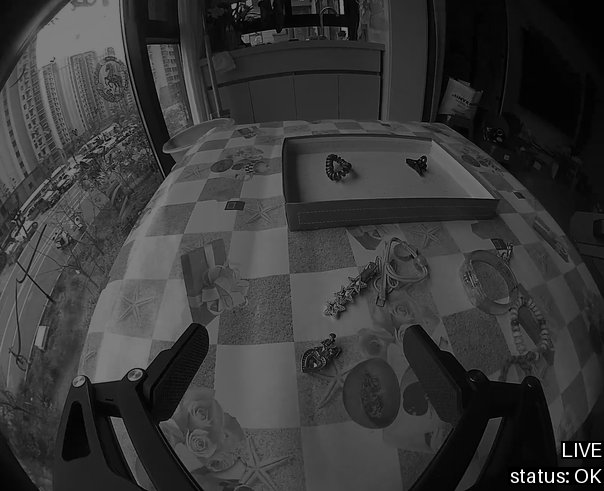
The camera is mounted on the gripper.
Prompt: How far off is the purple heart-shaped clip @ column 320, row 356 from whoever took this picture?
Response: 0.158 m

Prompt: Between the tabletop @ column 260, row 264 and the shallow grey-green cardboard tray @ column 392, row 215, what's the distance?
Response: 0.151 m

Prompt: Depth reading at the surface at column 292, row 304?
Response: 0.193 m

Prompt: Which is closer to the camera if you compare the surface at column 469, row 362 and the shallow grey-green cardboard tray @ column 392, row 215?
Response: the surface at column 469, row 362

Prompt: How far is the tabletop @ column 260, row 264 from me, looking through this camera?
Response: 0.224 m

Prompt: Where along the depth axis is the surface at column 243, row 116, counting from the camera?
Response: 1.330 m

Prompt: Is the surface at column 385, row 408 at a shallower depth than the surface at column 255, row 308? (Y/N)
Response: Y

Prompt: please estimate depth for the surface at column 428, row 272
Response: 0.205 m

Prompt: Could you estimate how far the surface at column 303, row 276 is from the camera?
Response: 0.213 m

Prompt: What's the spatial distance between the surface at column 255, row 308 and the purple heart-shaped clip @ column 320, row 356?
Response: 0.069 m

